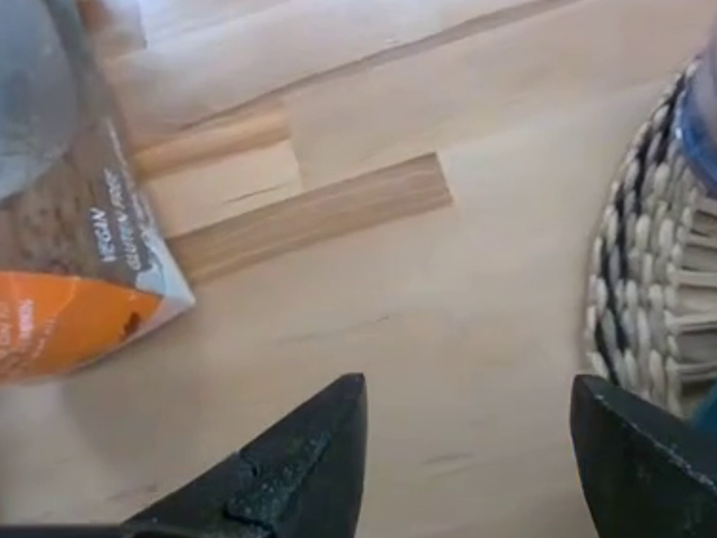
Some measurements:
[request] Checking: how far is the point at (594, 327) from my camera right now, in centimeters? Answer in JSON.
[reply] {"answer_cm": 20.4}
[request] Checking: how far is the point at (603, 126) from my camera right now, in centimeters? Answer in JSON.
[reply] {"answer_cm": 22.8}
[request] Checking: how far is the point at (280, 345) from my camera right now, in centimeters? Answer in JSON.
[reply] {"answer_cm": 22.9}
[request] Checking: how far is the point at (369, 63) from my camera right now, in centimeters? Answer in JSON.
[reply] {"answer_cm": 25.3}
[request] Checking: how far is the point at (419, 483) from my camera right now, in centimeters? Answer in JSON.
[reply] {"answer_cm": 20.6}
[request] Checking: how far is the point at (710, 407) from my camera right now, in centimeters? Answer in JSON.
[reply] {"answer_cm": 16.0}
